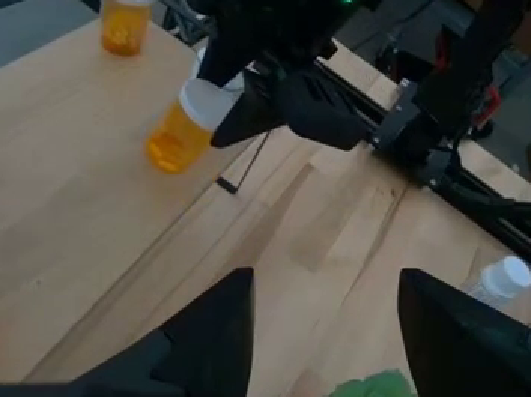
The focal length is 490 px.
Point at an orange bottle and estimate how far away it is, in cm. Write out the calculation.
Pixel: (179, 143)
Endpoints: (167, 113), (210, 140)
Span in the image = √((210 - 167)² + (140 - 113)²) = 51 px
True span ≈ 3.7 cm
Distance = focal length × true span / span in the image = 490 × 3.7 / 51 = 35.5 cm
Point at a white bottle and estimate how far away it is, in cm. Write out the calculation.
Pixel: (503, 281)
Endpoints: (488, 266), (511, 300)
Span in the image = √((511 - 488)² + (300 - 266)²) = 41 px
True span ≈ 4.8 cm
Distance = focal length × true span / span in the image = 490 × 4.8 / 41 = 57.4 cm
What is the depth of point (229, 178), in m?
0.623
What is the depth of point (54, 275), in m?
0.327
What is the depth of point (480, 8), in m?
0.535
